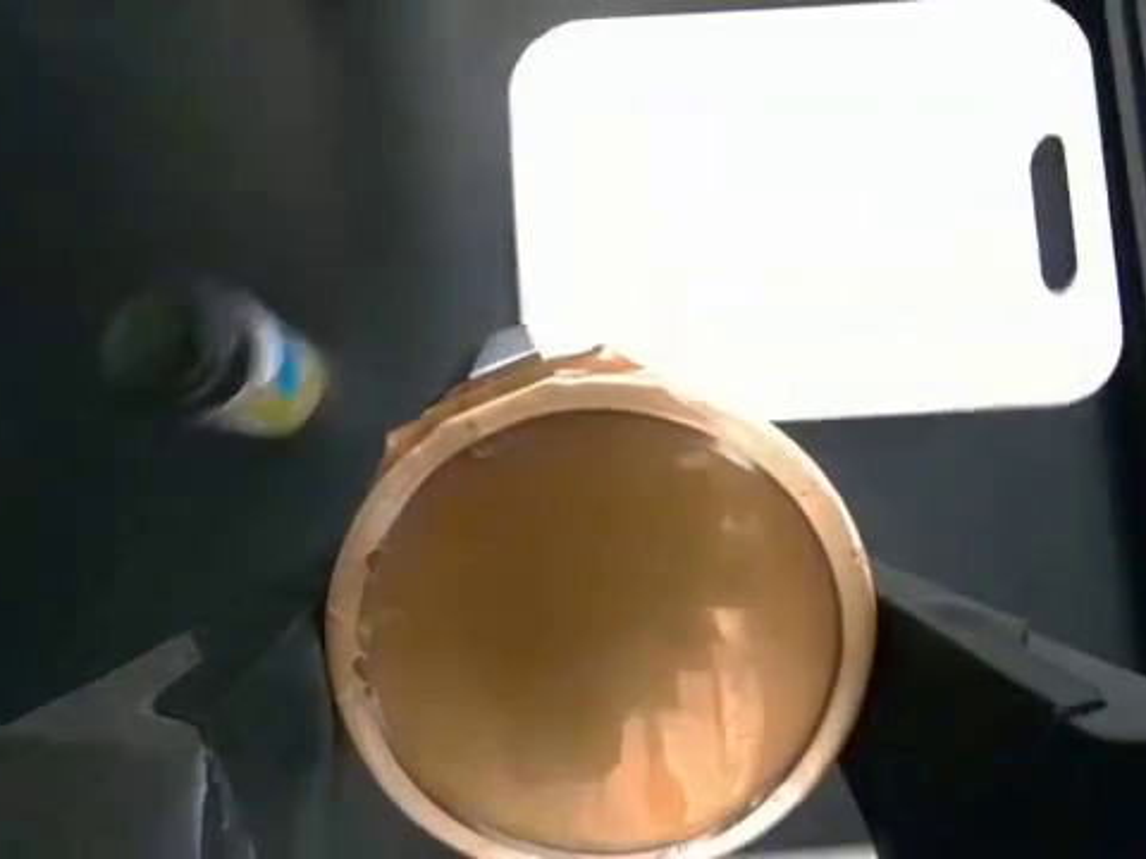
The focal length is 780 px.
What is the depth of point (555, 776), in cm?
8.2
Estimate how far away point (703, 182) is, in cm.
33.2
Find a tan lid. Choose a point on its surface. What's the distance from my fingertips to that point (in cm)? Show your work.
Where the fingertips would meet: at (587, 566), depth: about 10.9 cm
Tan lid: at (600, 619), depth: about 8.0 cm
Forward = object depth - fingertip depth = 8.0 - 10.9 = -2.9 cm
Right of the fingertips: about -0.1 cm
Down from the fingertips: about 0.1 cm
Total distance = sqrt(forward^2 + right^2 + down^2) = sqrt((-2.9)^2 + (-0.1)^2 + 0.1^2) = 2.9 cm
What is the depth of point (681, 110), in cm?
29.9
